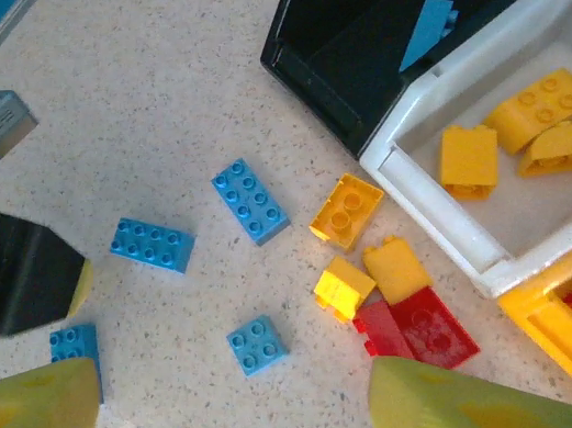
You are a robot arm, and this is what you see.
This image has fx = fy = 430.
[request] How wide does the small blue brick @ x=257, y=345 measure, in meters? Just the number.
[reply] 0.03
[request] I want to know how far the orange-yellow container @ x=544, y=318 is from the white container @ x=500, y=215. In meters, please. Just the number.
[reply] 0.08
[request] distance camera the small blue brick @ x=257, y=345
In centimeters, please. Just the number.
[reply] 30
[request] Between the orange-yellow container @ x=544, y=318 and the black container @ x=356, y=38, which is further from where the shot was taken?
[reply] black container
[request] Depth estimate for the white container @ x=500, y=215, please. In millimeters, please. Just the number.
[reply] 287
